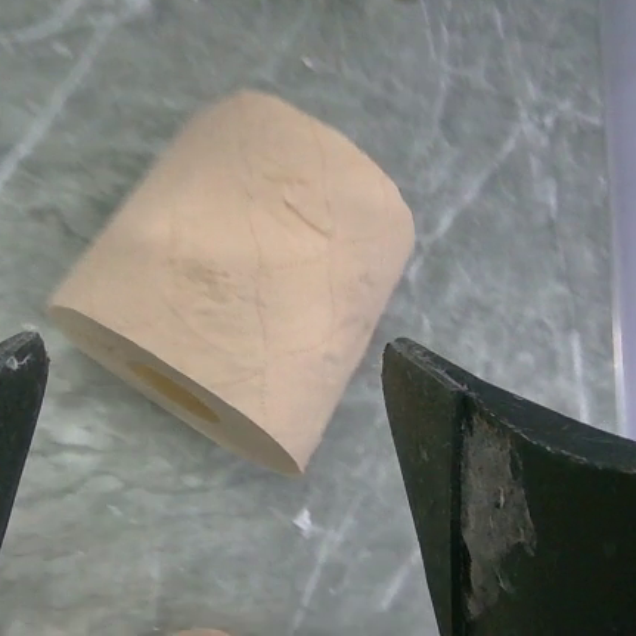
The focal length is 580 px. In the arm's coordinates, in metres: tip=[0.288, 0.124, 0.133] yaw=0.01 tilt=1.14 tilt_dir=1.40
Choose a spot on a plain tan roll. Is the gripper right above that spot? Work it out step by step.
Plain tan roll: at (236, 282)
Where the gripper would land: (189, 353)
Gap right in the image ≈ 0.015 m
Gap up in the image ≈ 0.023 m
Image right, in the arm's axes = (cos(yaw), sin(yaw)) = (cos(0.01), sin(0.01)) = (1.000, 0.010)
Image up, in the arm's axes = (-sin(yaw), cos(yaw)) = (-0.010, 1.000)
Move = gap right × image right + gap up × image up = 0.015 × (1.000, 0.010) + 0.023 × (-0.010, 1.000) = (0.015, 0.023) m
Goal = tip + move = (0.288, 0.124) + (0.015, 0.023) = (0.303, 0.147) m
Distance to move = √(0.015² + 0.023²) = 0.027 m
Lined up (within 0.02 m)? 0.027 ≥ 0.02, so no
